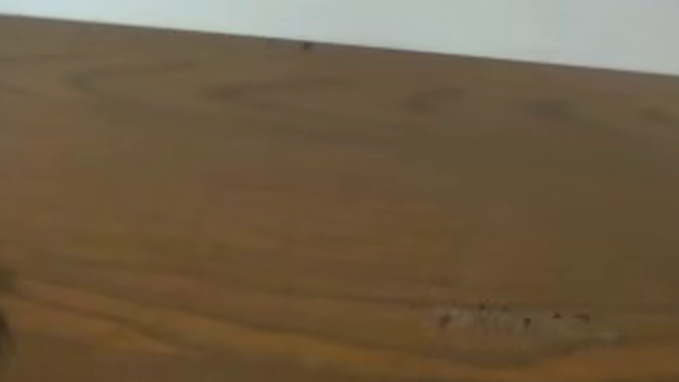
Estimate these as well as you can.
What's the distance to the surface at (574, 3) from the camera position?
about 58.2 centimeters

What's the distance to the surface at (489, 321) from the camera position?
about 35.7 centimeters

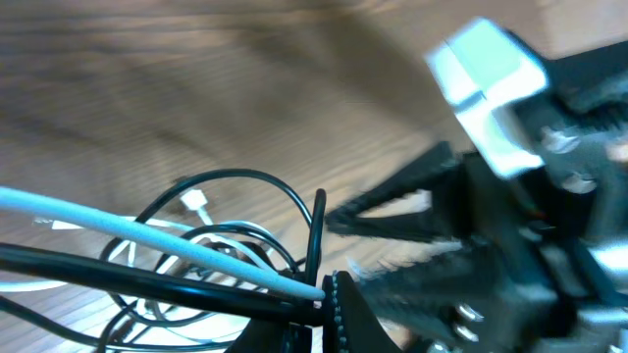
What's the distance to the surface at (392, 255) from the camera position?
about 38.5 centimeters

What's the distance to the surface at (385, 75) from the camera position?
about 40.9 centimeters

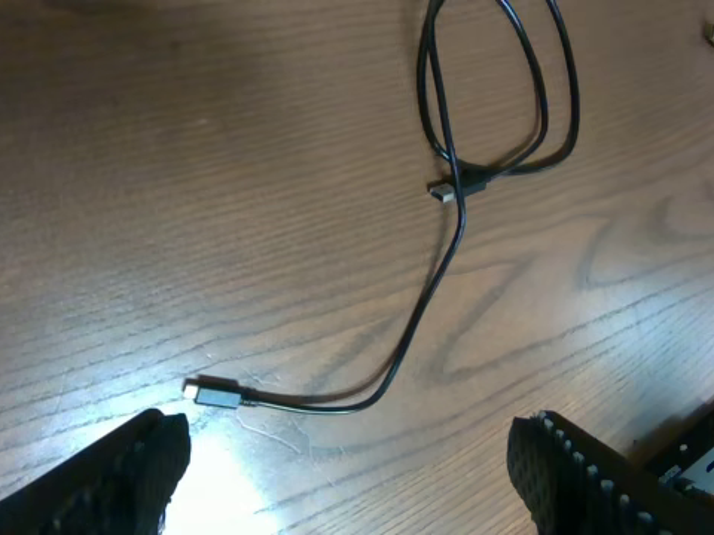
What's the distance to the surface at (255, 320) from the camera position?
about 24.5 centimeters

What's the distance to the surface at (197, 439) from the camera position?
about 23.5 centimeters

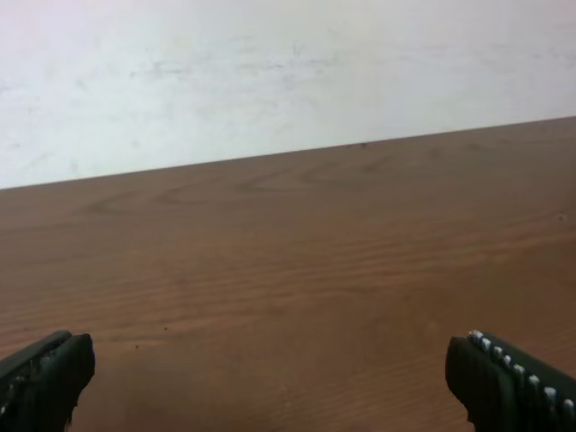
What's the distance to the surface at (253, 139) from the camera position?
about 62.5 centimeters

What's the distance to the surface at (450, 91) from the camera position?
about 71.5 centimeters

